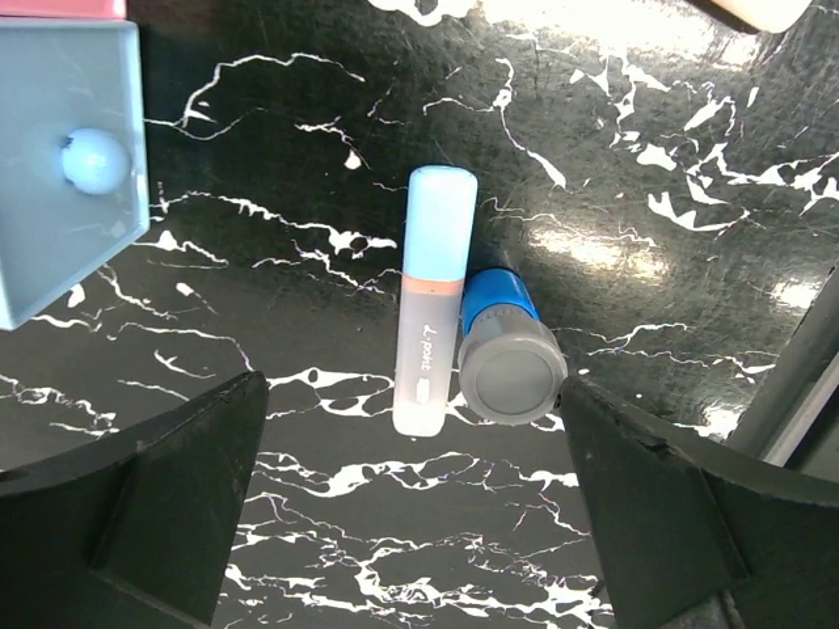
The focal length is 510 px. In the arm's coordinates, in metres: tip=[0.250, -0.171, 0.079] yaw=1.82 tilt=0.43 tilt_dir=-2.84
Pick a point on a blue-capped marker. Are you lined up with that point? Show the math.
Blue-capped marker: at (441, 190)
Going straight down, the gripper lands at: (419, 310)
Offset right in the picture ≈ 0.007 m
Offset up in the picture ≈ 0.046 m
Picture right, in the arm's axes = (cos(yaw), sin(yaw)) = (cos(1.82), sin(1.82)) = (-0.247, 0.969)
Picture up, in the arm's axes = (-sin(yaw), cos(yaw)) = (-0.969, -0.247)
Move = offset right * picture right + offset up * picture up = 0.007 * (-0.247, 0.969) + 0.046 * (-0.969, -0.247) = (-0.046, -0.005) m
New position = tip + move = (0.250, -0.171) + (-0.046, -0.005) = (0.204, -0.176) m
Length of the move = sqrt((-0.046)^2 + (-0.005)^2) = 0.046 m
Lined up (within 0.02 m)? 0.046 >= 0.02, so no
